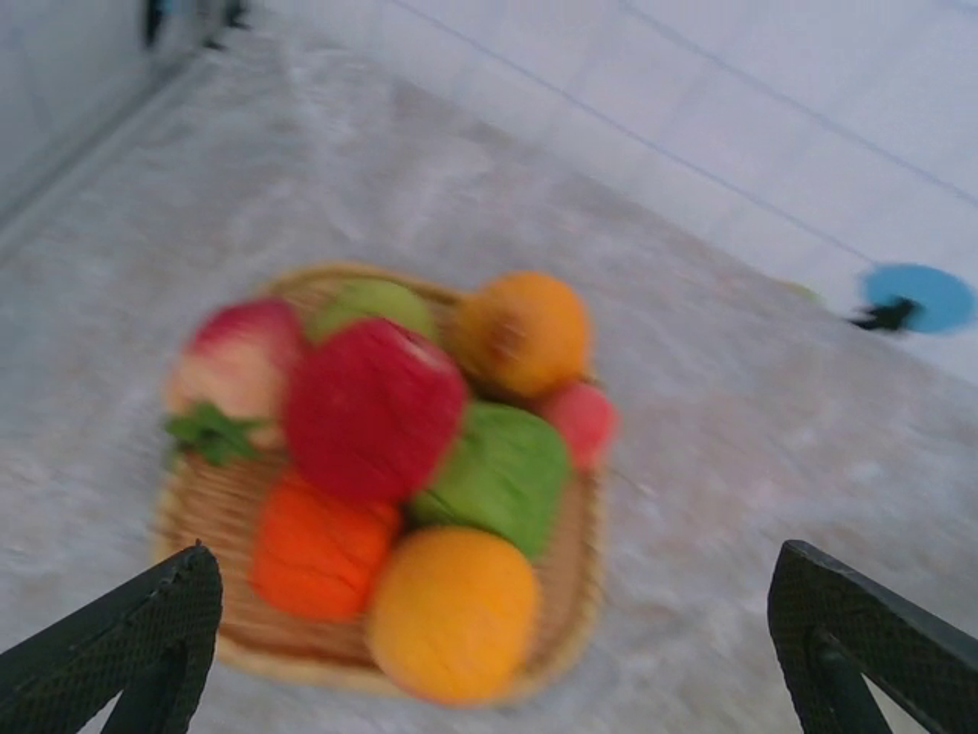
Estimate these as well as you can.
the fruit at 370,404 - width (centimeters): 5.9
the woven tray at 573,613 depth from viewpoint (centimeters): 27.5
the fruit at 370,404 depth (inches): 7.6
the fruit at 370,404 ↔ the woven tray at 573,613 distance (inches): 5.9
